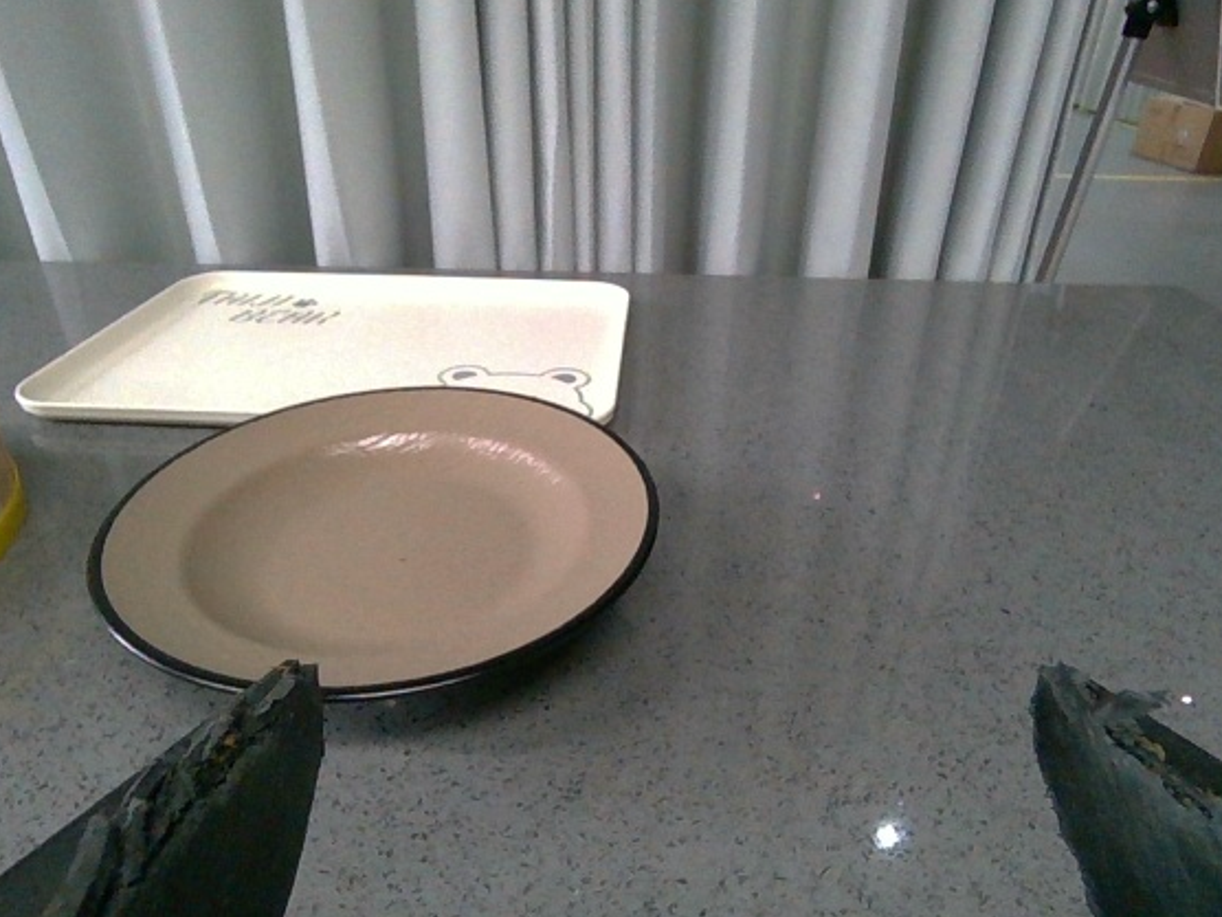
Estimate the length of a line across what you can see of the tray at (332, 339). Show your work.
Real size ≈ 37.5 cm
Edges: (73, 348), (623, 348)
Size in pixels = 623 − 73 = 550 px
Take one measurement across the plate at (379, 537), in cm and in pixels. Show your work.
Real size ≈ 21.4 cm
Edges: (91, 589), (656, 502)
Size in pixels = √((656 − 91)² + (589 − 502)²) = 572 px
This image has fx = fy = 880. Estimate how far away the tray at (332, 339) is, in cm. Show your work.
Distance = focal length × real size / size in pixels = 880 × 37.5 / 550 = 60.0 cm
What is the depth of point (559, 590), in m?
0.336
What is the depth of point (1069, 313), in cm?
69.3
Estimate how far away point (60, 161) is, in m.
0.771
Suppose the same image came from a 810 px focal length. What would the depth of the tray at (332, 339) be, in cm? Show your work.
Distance = focal length × real size / size in pixels = 810 × 37.5 / 550 = 55.2 cm
